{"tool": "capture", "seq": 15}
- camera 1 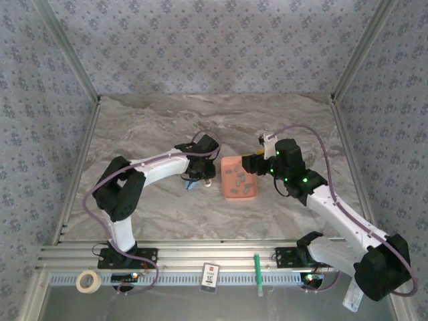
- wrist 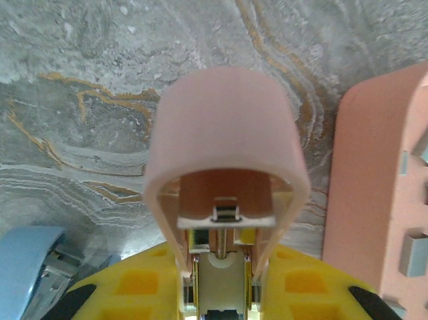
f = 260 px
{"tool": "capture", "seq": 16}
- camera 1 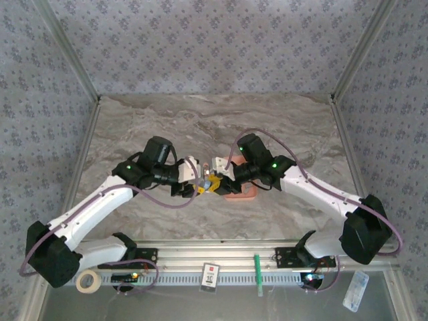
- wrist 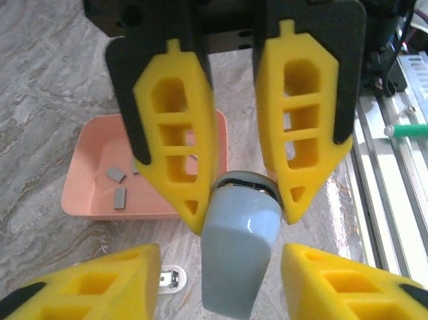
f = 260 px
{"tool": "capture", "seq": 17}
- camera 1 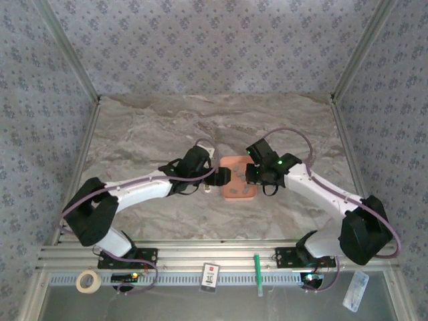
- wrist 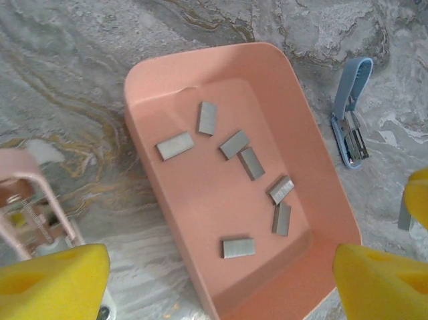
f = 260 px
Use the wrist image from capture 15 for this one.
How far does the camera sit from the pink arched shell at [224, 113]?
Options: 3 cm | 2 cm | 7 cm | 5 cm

5 cm

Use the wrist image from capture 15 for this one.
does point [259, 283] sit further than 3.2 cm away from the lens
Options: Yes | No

Yes

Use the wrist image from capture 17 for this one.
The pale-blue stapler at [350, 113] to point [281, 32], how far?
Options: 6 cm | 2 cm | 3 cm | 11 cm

11 cm

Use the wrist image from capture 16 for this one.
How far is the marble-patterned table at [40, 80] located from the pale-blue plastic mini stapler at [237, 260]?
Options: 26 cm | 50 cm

50 cm

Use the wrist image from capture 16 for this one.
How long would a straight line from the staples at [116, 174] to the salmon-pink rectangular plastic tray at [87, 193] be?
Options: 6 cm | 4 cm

4 cm

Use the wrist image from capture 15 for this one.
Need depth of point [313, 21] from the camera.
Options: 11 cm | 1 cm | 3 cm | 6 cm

11 cm

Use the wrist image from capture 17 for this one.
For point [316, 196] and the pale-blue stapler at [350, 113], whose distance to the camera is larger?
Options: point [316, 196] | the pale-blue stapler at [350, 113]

the pale-blue stapler at [350, 113]

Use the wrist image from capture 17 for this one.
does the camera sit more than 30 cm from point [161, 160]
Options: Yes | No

No

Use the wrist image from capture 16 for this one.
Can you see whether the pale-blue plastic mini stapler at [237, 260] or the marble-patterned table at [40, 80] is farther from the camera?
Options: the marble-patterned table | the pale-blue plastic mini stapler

the marble-patterned table

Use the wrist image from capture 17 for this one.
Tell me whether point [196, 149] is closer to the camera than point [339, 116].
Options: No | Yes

Yes

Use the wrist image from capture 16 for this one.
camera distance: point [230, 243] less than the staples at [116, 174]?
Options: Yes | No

Yes

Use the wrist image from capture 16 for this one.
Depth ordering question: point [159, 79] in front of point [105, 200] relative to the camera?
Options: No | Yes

Yes

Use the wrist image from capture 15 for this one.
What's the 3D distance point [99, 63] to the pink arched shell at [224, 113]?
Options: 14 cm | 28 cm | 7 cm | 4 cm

7 cm

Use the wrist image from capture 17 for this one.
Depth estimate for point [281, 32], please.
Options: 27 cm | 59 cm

27 cm

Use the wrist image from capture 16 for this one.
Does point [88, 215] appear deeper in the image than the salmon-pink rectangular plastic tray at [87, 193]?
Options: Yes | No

No

